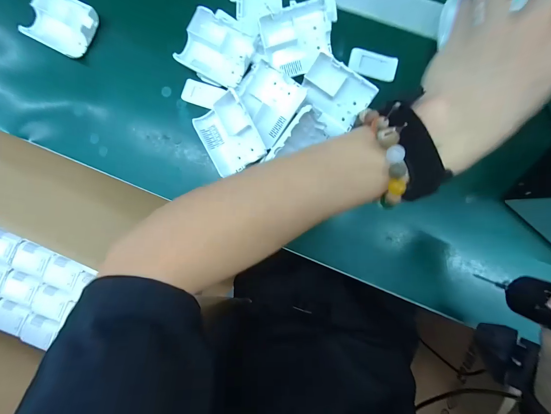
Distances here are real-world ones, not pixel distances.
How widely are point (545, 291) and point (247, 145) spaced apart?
29.3 centimetres

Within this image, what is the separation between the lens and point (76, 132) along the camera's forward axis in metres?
0.336

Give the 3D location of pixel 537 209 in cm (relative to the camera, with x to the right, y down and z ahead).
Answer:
(26.7, 0.3, 25.9)

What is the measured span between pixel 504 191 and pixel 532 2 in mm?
188

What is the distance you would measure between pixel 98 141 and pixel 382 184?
0.356 metres

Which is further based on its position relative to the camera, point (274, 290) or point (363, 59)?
point (274, 290)

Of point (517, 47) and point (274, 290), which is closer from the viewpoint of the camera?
point (517, 47)

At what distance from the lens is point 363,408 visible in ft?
0.868

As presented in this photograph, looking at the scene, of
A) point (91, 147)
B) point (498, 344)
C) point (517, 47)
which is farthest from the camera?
point (91, 147)

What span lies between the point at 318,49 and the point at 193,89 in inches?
6.40

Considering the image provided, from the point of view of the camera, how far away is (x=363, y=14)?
0.310 metres

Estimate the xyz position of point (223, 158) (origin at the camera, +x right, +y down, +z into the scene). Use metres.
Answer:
(-0.064, -0.060, 0.311)

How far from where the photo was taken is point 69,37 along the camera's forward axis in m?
0.335

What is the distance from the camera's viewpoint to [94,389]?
122mm

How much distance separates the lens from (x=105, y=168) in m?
0.330

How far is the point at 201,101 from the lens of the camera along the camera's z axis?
1.071 ft

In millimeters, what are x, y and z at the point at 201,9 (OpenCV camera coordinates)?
(-86, -228, 294)

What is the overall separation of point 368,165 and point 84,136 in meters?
0.363

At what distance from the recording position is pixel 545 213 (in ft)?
0.835

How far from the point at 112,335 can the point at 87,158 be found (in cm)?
28.4

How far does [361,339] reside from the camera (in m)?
0.326

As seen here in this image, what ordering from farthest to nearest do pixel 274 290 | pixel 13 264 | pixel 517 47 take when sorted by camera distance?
pixel 13 264 → pixel 274 290 → pixel 517 47

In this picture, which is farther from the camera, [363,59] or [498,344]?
[363,59]
